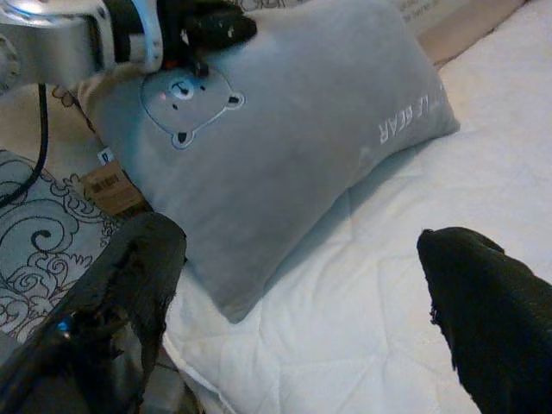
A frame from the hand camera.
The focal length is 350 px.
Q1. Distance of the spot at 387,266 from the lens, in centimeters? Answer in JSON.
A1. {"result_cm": 32.8}

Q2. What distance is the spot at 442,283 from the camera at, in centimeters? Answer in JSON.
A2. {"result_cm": 8.9}

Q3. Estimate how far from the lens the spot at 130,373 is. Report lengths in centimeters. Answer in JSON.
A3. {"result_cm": 6.5}

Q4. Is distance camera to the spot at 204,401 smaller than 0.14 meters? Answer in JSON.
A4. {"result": false}

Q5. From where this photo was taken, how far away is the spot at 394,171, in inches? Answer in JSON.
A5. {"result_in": 17.3}

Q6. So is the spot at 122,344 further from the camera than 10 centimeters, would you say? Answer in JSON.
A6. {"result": false}

